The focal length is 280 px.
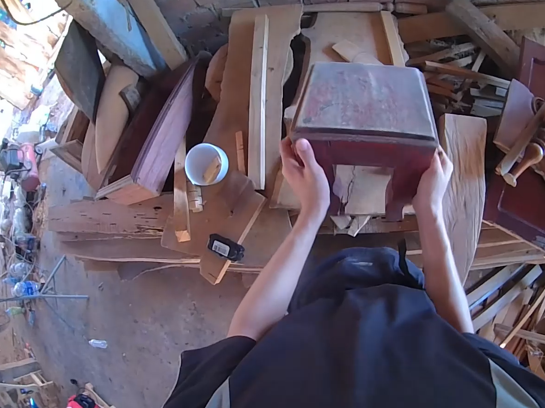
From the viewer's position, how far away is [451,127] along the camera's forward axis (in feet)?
2.035

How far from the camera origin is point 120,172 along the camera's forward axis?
97.2 centimetres

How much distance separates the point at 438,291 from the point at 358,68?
44.5 cm

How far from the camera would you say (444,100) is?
0.856 meters

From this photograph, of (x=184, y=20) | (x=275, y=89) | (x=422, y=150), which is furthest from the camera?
(x=184, y=20)

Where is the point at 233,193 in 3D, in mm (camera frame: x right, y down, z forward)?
(-110, -31, 802)

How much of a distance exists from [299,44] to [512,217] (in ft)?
2.910

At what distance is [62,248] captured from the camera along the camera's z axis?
1286 millimetres

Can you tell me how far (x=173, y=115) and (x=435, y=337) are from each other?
92.3 centimetres

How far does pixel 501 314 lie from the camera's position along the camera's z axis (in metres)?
1.205

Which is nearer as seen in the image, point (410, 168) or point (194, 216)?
point (410, 168)

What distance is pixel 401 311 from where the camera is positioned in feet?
1.147

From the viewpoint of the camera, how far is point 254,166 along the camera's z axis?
0.780 metres

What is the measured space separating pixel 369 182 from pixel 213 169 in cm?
42.9

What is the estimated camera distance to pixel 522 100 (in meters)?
0.531

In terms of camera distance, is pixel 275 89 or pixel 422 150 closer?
pixel 422 150

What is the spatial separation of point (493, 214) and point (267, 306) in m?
0.630

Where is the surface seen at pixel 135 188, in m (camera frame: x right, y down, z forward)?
(-0.426, -0.046, 0.801)

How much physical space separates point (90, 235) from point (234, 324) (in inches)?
39.97

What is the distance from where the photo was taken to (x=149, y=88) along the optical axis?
3.780 ft

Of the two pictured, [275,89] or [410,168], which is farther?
[275,89]

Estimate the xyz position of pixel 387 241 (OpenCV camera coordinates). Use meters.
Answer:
(0.320, 0.106, 0.747)

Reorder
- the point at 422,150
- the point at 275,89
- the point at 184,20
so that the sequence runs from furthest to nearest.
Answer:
1. the point at 184,20
2. the point at 275,89
3. the point at 422,150
